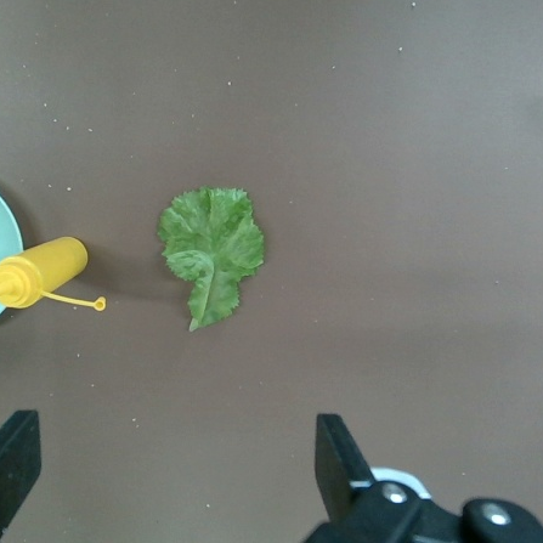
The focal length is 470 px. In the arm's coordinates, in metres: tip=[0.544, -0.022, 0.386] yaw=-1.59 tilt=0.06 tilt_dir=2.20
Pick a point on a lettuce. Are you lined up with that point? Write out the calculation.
Lettuce: pixel (211, 236)
Spot straight below the gripper: (216, 256)
Error right in the image ≈ -0.003 m
Error up in the image ≈ 0.023 m
Image right, in the arm's axes = (cos(yaw), sin(yaw)) = (cos(-1.59), sin(-1.59)) = (-0.019, -1.000)
Image up, in the arm's axes = (-sin(yaw), cos(yaw)) = (1.000, -0.019)
Move = error right × image right + error up × image up = -0.003 × (-0.019, -1.000) + 0.023 × (1.000, -0.019) = (0.023, 0.003) m
New position = tip + move = (0.544, -0.022) + (0.023, 0.003) = (0.567, -0.019) m
Length of the move = √(0.023² + 0.003²) = 0.023 m
Lined up (within 0.02 m)? 0.023 ≥ 0.02, so no
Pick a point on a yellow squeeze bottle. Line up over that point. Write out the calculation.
Yellow squeeze bottle: pixel (28, 276)
Spot straight below the gripper: (216, 256)
Error right in the image ≈ -0.158 m
Error up in the image ≈ 0.006 m, after correcting for the viewing angle (in raw pixels, the point is below the landing spot)
Image right, in the arm's axes = (cos(yaw), sin(yaw)) = (cos(-1.59), sin(-1.59)) = (-0.019, -1.000)
Image up, in the arm's axes = (-sin(yaw), cos(yaw)) = (1.000, -0.019)
Move = error right × image right + error up × image up = -0.158 × (-0.019, -1.000) + 0.006 × (1.000, -0.019) = (0.009, 0.158) m
New position = tip + move = (0.544, -0.022) + (0.009, 0.158) = (0.553, 0.136) m
Length of the move = √(0.009² + 0.158²) = 0.158 m
Lined up before moving (within 0.02 m)? 0.158 ≥ 0.02, so no
